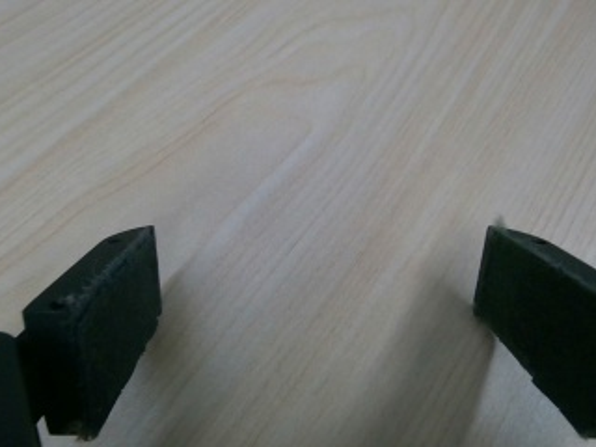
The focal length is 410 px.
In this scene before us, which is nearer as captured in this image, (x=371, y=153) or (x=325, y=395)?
(x=325, y=395)

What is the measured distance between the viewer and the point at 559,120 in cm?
13.3

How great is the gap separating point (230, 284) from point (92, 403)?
4.7cm

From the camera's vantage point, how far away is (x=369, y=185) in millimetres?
120

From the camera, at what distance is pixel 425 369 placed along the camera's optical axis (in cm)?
9.8

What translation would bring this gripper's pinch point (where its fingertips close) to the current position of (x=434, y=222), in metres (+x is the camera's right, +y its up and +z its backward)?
(0.033, 0.008, -0.001)

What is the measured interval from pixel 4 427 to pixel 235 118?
10.3cm

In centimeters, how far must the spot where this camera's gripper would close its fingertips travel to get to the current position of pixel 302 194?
1.7

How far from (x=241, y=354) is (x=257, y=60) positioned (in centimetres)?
9.9

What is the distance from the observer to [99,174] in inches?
4.71

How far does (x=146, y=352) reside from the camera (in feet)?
0.32

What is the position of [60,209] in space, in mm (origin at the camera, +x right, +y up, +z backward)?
(-69, 4, -114)

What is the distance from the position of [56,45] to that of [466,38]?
150mm

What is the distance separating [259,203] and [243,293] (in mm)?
27

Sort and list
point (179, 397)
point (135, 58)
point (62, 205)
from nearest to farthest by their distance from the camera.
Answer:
point (179, 397) < point (62, 205) < point (135, 58)

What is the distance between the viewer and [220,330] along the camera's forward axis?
10.0 cm

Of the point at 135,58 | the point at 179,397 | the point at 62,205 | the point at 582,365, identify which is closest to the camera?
the point at 582,365

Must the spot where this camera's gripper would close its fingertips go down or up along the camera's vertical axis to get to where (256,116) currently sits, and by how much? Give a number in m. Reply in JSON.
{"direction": "up", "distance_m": 0.042}

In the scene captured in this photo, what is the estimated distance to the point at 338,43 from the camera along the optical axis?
146 millimetres

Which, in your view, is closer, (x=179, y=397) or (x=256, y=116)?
(x=179, y=397)

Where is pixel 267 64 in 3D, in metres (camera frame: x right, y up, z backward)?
(-0.011, 0.056, -0.141)

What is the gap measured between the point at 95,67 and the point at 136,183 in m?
0.05

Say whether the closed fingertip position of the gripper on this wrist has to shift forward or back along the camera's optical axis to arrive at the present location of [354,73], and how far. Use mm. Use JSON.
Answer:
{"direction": "forward", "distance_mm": 26}

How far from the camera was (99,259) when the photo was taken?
0.07 meters

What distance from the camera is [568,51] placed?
14.7cm

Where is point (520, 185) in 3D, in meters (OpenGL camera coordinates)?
(0.066, 0.011, -0.122)

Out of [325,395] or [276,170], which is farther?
[276,170]
